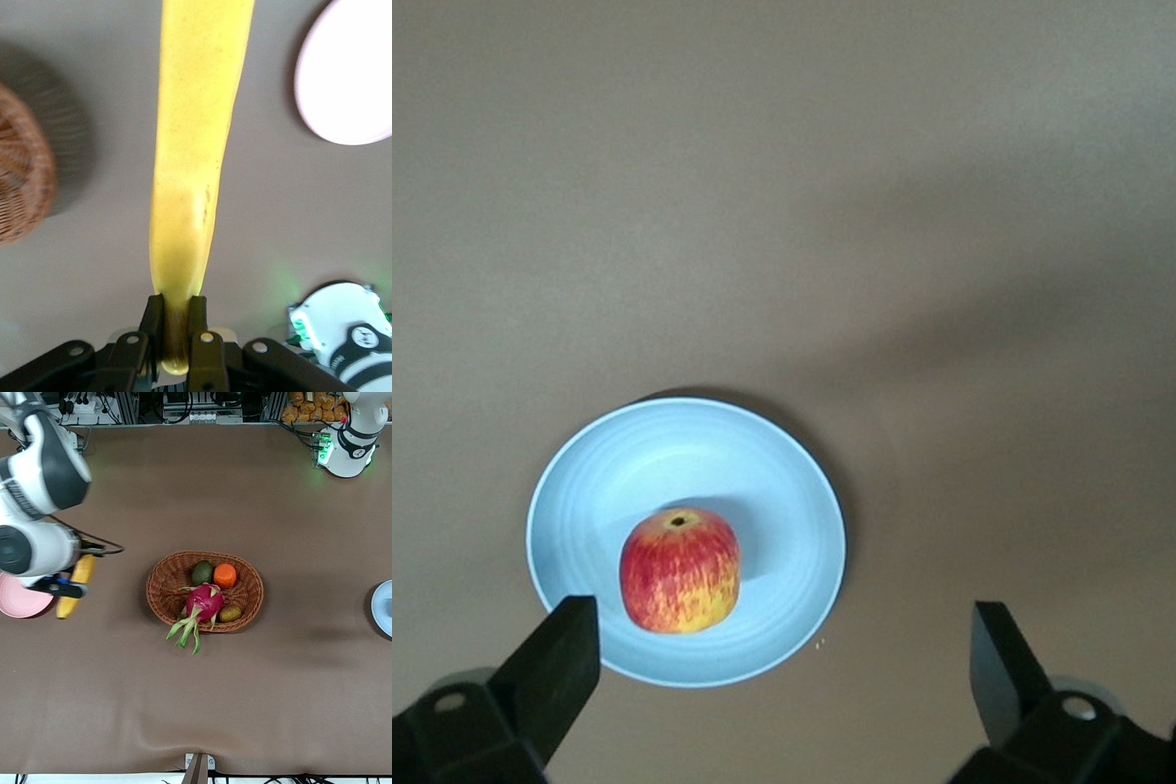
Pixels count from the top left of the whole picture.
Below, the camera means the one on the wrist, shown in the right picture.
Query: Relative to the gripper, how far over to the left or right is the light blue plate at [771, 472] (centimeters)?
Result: left by 2.5 centimeters
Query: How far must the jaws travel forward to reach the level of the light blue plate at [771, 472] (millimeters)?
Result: 243 millimeters
